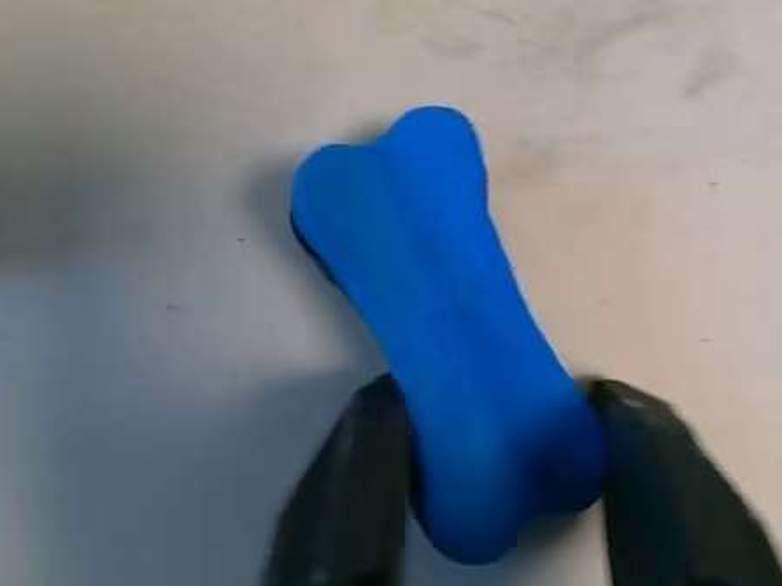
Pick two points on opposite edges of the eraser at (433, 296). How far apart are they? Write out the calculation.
Actual size ≈ 7.0 cm
Edge pixels: (369, 143), (528, 519)
Size in pixels = √((528 - 369)² + (519 - 143)²) = 408 px
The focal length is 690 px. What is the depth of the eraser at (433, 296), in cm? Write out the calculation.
Distance from the camera = focal length × actual size / size in pixels = 690 × 7.0 / 408 = 11.8 cm
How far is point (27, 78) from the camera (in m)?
0.134
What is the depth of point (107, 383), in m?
0.130
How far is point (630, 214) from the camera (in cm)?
13.9
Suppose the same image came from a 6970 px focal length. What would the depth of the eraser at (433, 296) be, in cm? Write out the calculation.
Distance from the camera = focal length × actual size / size in pixels = 6970 × 7.0 / 408 = 119.6 cm
